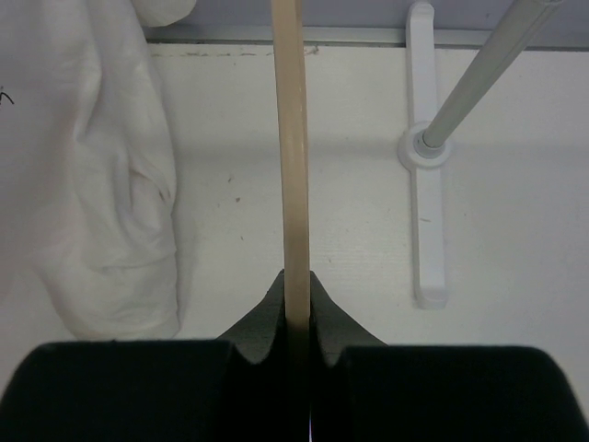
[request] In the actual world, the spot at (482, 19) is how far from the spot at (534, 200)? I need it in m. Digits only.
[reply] 0.245
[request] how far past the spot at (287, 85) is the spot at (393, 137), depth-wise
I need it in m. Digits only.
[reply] 0.350
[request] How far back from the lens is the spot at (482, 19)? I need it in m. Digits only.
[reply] 0.468
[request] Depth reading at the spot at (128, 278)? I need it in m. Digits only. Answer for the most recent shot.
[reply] 0.360
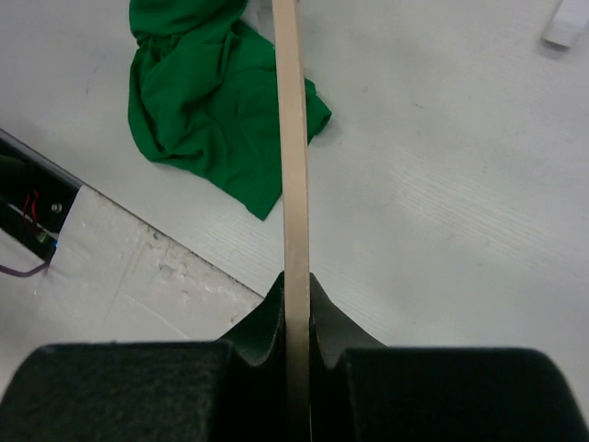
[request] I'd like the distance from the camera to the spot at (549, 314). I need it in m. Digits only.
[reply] 0.349
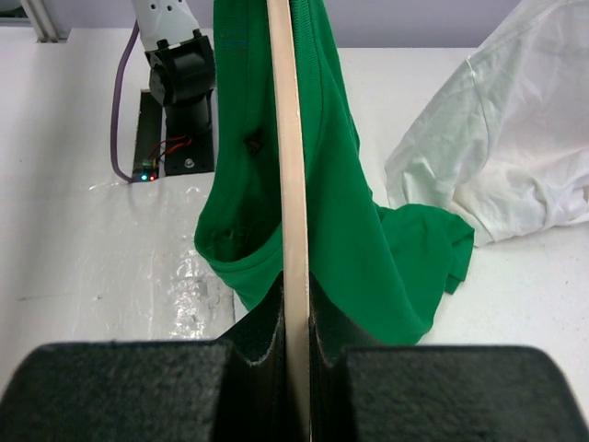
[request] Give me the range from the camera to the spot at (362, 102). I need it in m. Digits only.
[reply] 0.666
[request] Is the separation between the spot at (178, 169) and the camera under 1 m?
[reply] yes
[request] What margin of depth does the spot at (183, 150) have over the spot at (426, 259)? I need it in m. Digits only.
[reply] 0.095
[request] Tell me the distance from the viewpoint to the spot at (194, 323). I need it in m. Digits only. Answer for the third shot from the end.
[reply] 0.420
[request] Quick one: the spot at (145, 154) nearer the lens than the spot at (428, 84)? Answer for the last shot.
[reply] yes
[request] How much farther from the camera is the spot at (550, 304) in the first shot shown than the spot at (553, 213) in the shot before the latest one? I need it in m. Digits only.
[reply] 0.062
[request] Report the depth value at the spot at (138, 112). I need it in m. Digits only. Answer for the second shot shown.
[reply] 0.433
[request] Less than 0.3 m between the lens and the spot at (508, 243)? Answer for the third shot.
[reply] no
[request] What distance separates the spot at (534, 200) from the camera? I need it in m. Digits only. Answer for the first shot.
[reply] 0.437
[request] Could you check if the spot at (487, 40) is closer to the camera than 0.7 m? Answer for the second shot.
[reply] yes
